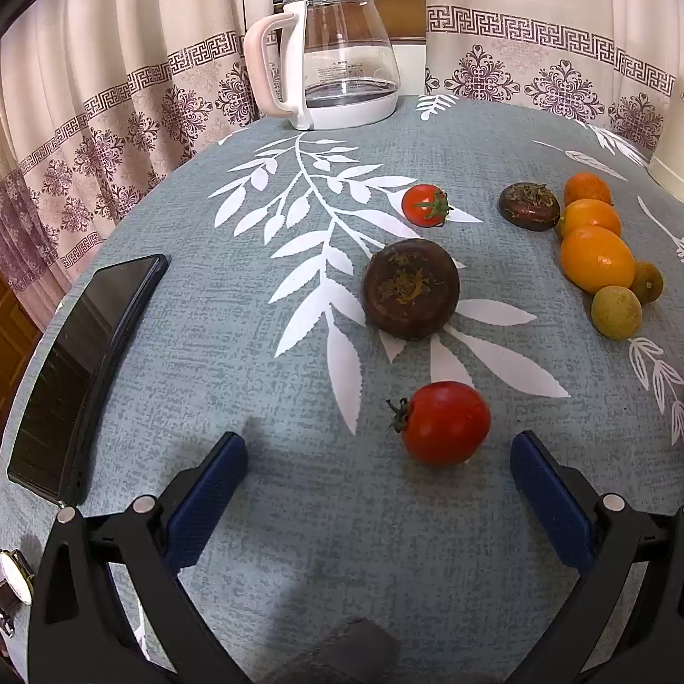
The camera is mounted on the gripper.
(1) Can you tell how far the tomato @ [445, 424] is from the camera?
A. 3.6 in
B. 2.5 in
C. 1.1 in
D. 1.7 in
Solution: A. 3.6 in
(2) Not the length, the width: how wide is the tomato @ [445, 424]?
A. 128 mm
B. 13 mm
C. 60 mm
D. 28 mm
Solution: D. 28 mm
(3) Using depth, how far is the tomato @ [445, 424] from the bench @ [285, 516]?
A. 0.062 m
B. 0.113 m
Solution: A. 0.062 m
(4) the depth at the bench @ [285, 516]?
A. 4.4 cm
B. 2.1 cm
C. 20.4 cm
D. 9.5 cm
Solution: D. 9.5 cm
